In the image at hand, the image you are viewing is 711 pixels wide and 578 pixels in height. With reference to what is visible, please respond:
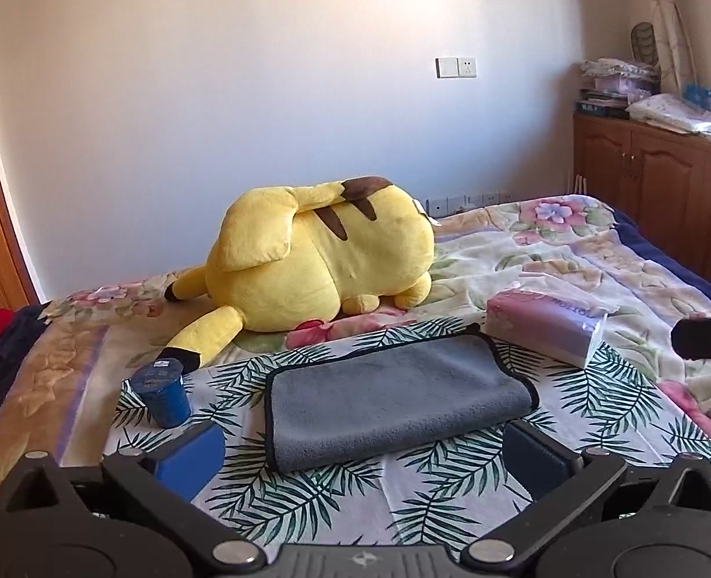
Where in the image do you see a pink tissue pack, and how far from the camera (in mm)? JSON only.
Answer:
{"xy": [543, 323], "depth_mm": 512}

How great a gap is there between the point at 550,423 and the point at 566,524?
40.4 cm

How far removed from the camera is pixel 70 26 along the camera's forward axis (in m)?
1.154

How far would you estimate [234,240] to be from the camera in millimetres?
610

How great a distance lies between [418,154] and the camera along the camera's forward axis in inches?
65.70

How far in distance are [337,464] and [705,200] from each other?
4.707 feet

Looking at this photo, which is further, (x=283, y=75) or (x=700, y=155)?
(x=283, y=75)

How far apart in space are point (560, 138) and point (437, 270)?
4.426ft

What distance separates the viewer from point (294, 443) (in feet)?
1.314

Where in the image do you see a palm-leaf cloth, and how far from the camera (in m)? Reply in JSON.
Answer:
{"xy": [304, 492], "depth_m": 0.370}

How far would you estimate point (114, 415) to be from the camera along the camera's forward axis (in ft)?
1.589

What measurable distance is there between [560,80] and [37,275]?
2438mm

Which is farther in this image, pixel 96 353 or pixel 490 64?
pixel 490 64

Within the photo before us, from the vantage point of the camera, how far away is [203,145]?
1.495 meters

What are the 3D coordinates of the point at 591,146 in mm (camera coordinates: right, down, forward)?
(1019, -644, 1624)

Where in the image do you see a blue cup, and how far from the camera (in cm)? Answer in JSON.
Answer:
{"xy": [164, 393], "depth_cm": 44.8}

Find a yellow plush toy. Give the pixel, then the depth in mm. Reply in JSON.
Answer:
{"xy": [322, 259], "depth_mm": 676}

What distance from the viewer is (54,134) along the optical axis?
1.318 m

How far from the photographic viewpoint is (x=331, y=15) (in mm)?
1383

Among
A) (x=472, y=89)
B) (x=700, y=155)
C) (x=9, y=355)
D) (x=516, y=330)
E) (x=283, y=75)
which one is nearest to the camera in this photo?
(x=516, y=330)

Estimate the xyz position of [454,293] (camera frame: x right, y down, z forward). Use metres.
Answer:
(0.171, 0.007, 0.742)
